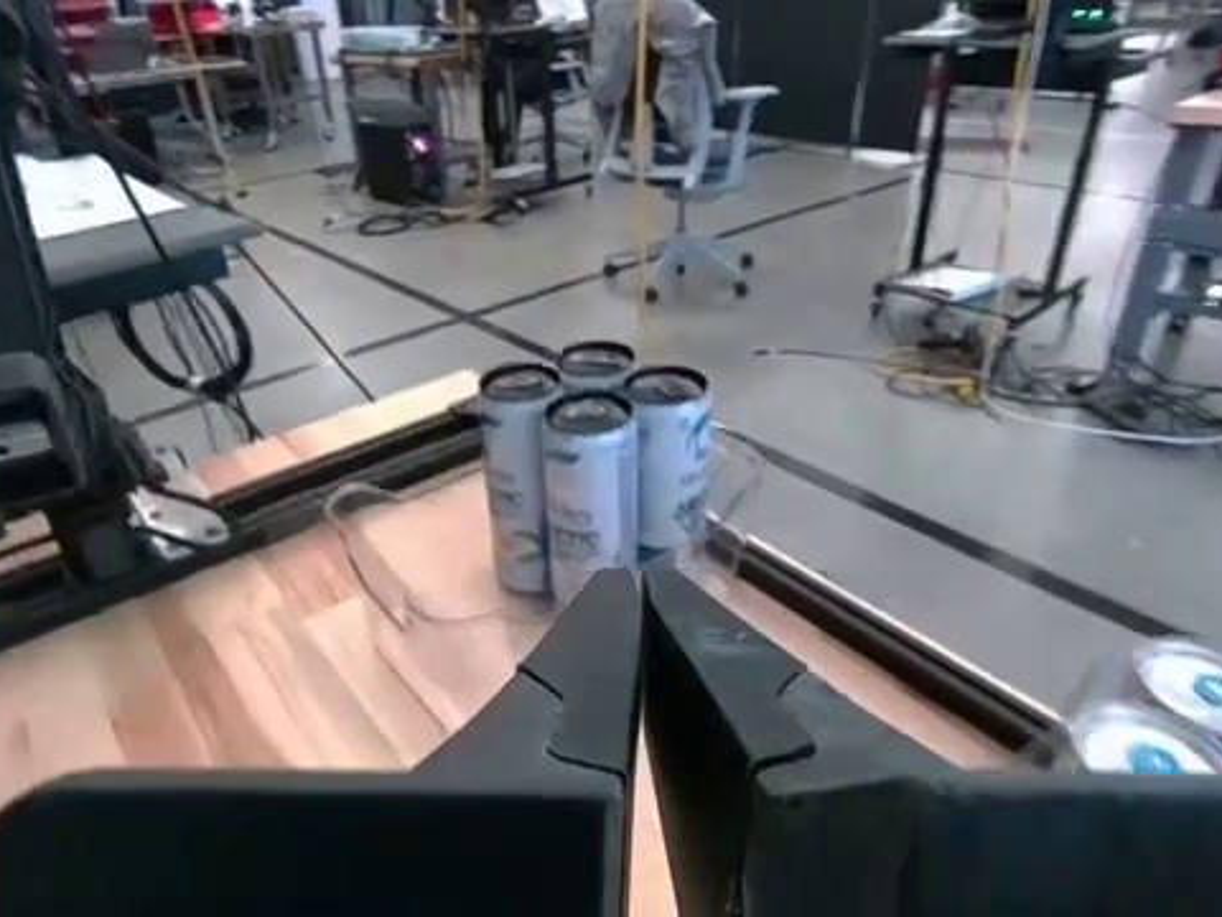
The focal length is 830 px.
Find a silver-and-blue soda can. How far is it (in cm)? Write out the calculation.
Pixel: (670, 390)
Edge pixels: (640, 466), (709, 466)
Span in pixels = 709 − 640 = 69 px
Real span ≈ 4.6 cm
Depth = focal length × real span / span in pixels = 830 × 4.6 / 69 = 55.3 cm
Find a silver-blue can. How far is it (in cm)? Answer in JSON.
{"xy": [1218, 691], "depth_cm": 31.4}
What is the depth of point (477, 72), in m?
4.853
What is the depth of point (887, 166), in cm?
516.6
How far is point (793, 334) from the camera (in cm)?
312.8
